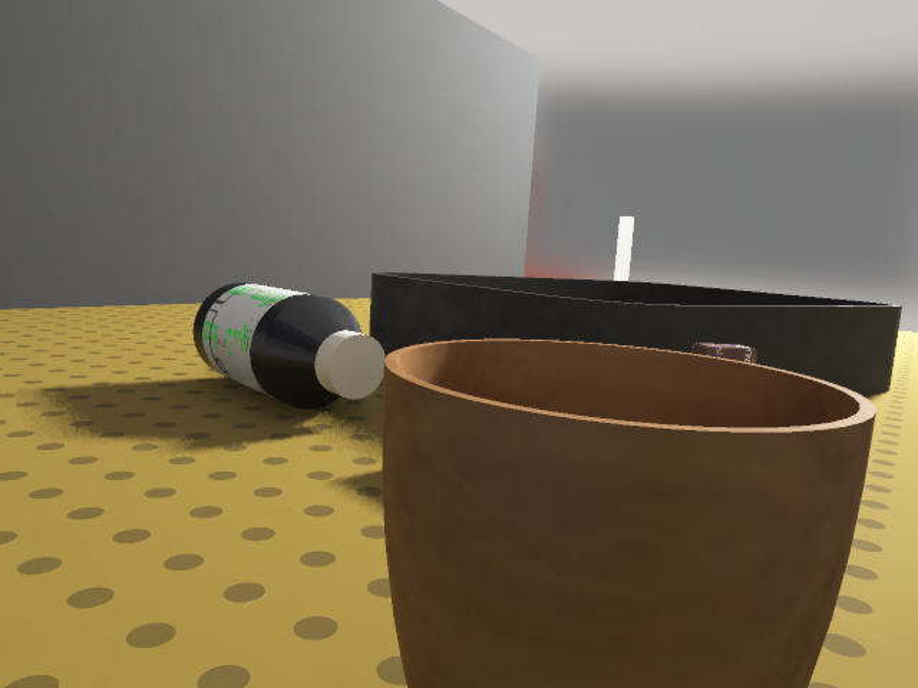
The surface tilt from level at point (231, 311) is 56 degrees.
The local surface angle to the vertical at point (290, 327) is 33 degrees.
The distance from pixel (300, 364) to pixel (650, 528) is 10.3 in.
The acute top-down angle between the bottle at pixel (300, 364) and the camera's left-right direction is 50 degrees.
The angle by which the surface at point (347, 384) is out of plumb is 0 degrees.
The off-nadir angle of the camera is 82 degrees.
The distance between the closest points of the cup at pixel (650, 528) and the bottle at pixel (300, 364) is 6.9 in.
